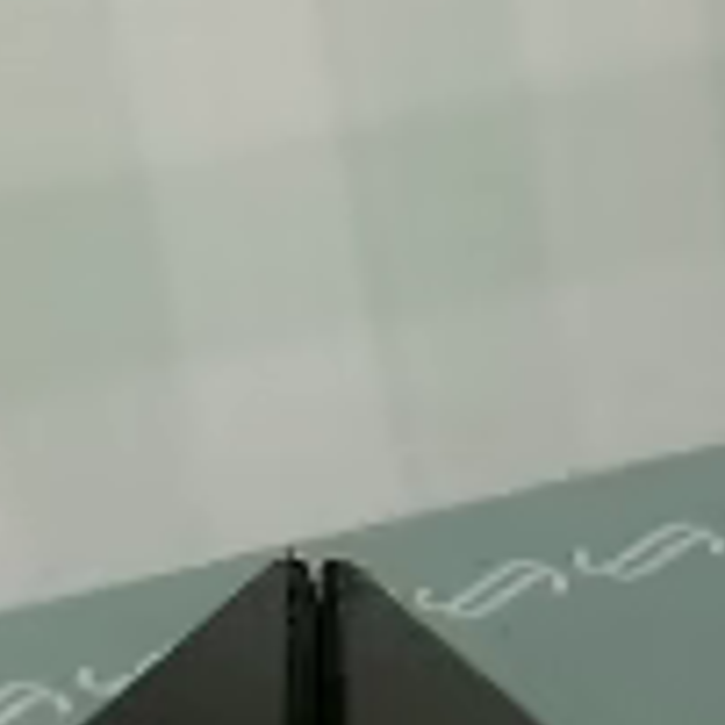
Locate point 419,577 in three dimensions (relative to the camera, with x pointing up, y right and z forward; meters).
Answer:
(-0.044, 0.012, 0.351)

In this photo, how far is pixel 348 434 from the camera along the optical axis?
0.34 m

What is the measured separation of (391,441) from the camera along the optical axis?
13.67 inches

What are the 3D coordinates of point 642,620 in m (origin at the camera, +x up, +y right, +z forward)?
(-0.054, 0.058, 0.362)

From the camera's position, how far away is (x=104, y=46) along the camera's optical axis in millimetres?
328

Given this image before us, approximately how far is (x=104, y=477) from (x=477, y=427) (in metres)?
0.08

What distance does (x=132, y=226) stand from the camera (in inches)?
13.09

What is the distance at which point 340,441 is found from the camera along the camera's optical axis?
34.5cm

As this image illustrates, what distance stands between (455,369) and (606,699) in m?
0.08

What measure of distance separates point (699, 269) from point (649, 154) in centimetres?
2.6

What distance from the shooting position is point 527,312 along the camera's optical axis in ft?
1.15

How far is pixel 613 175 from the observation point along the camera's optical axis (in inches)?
13.82

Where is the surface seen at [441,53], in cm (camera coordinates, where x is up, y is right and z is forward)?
(6.1, 1.6, 34.1)

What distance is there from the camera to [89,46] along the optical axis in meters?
0.33

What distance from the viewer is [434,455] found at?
34.9 cm

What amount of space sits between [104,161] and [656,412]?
0.12 metres

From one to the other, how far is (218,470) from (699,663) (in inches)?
4.36

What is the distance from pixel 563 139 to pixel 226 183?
69mm
